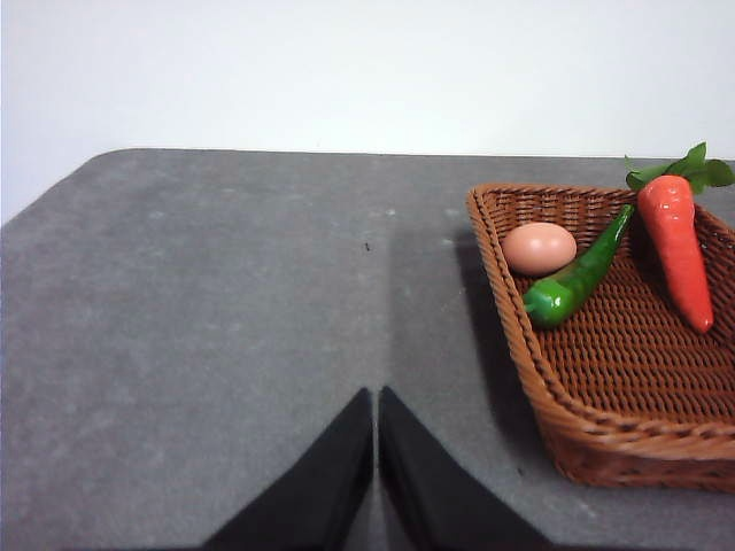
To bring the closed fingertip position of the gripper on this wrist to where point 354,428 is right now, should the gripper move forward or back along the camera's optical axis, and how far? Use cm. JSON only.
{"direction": "back", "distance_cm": 2.5}

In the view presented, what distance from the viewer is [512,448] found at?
29.1cm

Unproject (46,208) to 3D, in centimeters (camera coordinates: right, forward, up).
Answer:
(-34.9, 55.5, 7.2)

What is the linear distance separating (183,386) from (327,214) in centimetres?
28.0

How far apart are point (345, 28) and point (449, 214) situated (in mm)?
289

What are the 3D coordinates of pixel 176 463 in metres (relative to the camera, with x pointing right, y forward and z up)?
(-0.106, 0.277, -0.099)

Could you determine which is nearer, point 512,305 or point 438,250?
point 512,305

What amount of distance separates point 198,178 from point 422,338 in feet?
1.33

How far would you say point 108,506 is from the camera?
0.833 ft

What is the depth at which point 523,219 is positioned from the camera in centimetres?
47.3

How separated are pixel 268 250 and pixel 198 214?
0.384 ft

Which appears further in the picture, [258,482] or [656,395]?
[656,395]

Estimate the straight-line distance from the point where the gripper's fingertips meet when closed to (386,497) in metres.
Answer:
0.16

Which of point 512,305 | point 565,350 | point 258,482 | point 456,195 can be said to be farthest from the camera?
point 456,195

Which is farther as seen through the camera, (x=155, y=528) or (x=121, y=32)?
(x=121, y=32)

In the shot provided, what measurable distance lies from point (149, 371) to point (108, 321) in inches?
2.82

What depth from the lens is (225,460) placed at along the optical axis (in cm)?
27.9

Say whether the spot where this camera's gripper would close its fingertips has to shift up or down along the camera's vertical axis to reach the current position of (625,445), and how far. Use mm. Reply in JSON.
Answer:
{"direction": "down", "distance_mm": 40}

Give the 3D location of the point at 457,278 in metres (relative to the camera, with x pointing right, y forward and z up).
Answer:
(0.071, 0.452, -0.002)

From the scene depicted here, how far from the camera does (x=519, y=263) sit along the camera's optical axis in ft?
1.37

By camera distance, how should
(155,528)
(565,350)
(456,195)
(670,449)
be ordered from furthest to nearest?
(456,195) → (565,350) → (155,528) → (670,449)

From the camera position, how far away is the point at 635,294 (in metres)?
0.41

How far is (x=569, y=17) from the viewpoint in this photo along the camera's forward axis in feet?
2.18

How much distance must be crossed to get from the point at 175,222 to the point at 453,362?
0.33m

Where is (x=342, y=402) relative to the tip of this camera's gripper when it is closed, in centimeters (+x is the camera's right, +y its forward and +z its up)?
(-2.1, 19.6, -4.8)

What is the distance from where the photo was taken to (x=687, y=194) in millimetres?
420

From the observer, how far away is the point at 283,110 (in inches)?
28.18
